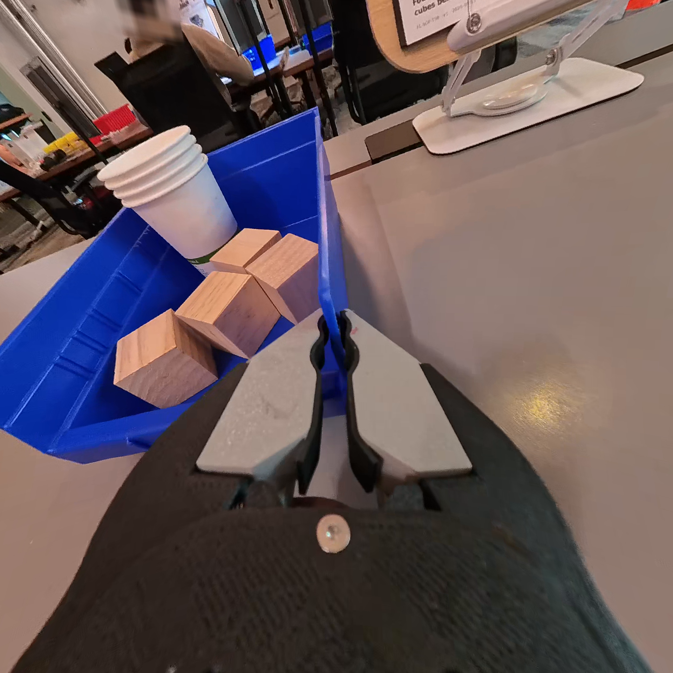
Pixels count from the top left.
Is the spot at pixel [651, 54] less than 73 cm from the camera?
Yes
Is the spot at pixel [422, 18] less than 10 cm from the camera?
No
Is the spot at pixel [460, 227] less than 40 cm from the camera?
Yes
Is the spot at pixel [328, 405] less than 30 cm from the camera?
Yes
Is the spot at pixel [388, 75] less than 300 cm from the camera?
Yes
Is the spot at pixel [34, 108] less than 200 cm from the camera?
No
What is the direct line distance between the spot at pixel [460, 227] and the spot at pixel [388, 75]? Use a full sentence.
The 3D distance between the spot at pixel [460, 227] and the spot at pixel [388, 75] comes to 178.7 cm.
